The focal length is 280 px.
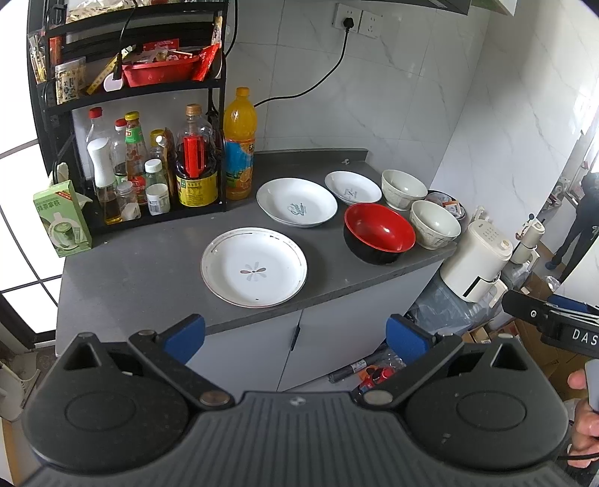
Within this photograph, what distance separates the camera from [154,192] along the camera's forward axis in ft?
1.866

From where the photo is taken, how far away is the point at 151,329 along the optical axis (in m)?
0.417

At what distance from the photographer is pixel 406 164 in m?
1.190

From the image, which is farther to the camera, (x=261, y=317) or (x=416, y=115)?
(x=416, y=115)

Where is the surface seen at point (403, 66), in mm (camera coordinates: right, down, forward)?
(381, -670, 811)

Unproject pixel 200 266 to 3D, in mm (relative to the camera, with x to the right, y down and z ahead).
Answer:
(-199, 35, 535)

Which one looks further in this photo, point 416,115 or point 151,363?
point 416,115

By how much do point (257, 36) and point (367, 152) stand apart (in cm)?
61.1

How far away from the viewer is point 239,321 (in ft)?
1.550

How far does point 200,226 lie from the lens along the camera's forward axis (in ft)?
2.031

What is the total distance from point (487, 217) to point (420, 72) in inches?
28.75

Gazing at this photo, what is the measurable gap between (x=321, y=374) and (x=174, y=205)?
767 mm

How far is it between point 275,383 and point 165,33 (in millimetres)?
1030

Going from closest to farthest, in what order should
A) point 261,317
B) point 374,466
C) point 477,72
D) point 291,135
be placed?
point 374,466, point 261,317, point 291,135, point 477,72

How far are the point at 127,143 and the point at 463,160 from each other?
139.2 centimetres

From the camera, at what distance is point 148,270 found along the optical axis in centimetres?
50.2

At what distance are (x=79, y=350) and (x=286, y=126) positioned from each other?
86.1 cm

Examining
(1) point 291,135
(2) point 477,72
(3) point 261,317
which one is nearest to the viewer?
(3) point 261,317

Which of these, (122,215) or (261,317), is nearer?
(261,317)

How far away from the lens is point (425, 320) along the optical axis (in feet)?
3.374

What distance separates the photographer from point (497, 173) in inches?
39.97

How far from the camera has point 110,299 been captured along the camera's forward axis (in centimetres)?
43.5

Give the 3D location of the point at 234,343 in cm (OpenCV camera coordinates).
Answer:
(-12.9, 18.8, 52.0)
